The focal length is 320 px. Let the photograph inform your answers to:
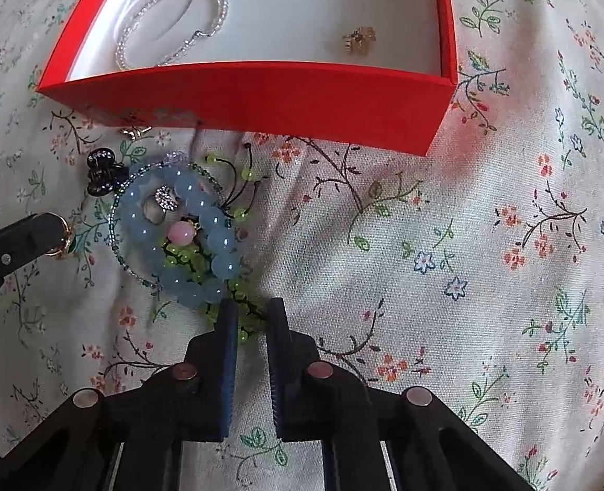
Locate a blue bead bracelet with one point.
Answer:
(187,235)

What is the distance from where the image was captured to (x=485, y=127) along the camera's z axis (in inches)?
4.67

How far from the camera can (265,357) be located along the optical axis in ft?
0.410

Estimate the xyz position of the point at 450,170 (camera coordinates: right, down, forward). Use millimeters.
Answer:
(61, -29, 119)

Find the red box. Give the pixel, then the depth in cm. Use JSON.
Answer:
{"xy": [263, 95], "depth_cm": 9.9}

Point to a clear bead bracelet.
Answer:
(171,22)

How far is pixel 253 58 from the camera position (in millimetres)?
104

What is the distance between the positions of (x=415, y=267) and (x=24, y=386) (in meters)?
0.245

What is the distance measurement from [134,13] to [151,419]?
0.618 feet

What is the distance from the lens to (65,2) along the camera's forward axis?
177 millimetres

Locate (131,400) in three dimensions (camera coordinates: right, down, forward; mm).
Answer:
(-41, 40, 66)

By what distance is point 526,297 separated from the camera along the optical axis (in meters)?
0.114

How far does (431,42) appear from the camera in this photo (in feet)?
0.276

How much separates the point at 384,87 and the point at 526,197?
0.287ft

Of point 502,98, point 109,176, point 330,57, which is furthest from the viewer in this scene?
point 109,176

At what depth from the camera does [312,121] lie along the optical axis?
11.5 cm

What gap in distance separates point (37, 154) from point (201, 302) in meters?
0.163

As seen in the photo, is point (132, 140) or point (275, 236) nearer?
point (275, 236)

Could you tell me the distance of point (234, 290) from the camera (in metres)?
0.133

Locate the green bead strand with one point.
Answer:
[242,308]

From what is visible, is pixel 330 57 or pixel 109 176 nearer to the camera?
pixel 330 57
